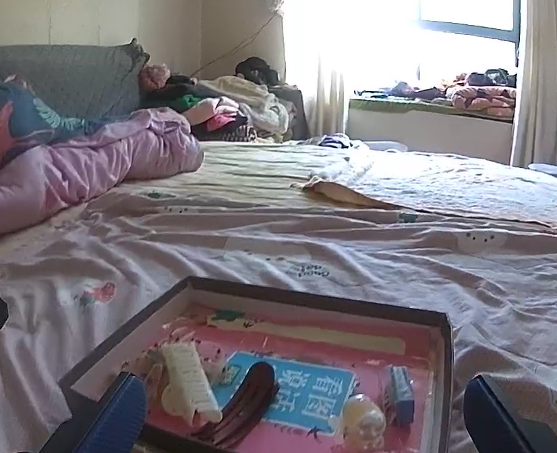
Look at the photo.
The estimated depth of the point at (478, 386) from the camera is 9 cm.
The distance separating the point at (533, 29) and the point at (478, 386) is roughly 296 cm.
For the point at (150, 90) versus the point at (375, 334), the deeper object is the point at (150, 90).
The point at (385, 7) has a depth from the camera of 296 cm.
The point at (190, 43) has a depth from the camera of 302 cm.
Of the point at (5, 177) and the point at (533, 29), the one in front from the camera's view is the point at (5, 177).
